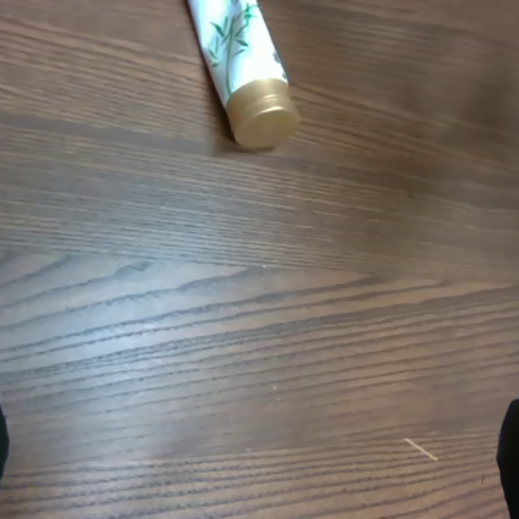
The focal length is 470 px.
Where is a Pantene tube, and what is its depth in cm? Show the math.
Pixel: (235, 42)
Endpoints: (214, 80), (277, 55)
Size in pixels = sqrt((277 - 214)^2 + (80 - 55)^2) = 68 px
True size ≈ 4.8 cm
Distance = focal length * true size / size in pixels = 470 * 4.8 / 68 = 33.2 cm
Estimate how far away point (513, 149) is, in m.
0.474
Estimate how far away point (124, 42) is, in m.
0.333
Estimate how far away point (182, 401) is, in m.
0.288
